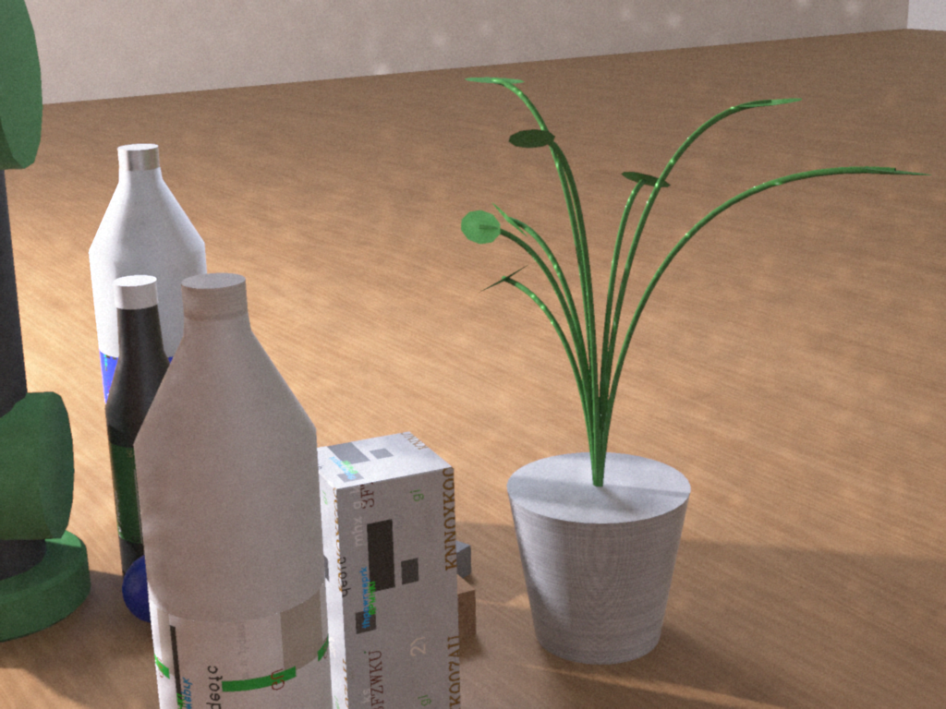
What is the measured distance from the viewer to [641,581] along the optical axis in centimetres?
89.4

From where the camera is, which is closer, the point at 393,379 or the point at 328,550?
the point at 328,550

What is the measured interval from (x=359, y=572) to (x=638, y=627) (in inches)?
9.59

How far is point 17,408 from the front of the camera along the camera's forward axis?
962 millimetres

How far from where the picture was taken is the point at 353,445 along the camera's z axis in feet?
2.59

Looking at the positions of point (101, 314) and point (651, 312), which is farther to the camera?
point (651, 312)

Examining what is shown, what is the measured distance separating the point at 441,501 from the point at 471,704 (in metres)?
0.18

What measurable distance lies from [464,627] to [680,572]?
0.610 ft

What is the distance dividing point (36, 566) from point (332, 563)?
1.119 ft

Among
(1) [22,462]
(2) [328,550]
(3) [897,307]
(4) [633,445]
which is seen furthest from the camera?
(3) [897,307]

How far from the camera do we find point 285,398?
665 mm

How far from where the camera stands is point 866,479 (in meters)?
1.21

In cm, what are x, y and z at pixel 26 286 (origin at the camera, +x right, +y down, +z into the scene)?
(-61.9, -9.4, 192.8)

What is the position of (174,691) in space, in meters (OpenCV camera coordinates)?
(-0.147, 0.166, 0.684)

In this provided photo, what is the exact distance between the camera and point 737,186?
8.280ft

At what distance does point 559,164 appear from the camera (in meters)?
0.90

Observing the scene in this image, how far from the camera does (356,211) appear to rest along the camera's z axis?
2376 mm

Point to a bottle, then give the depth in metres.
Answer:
(232, 520), 0.645 metres
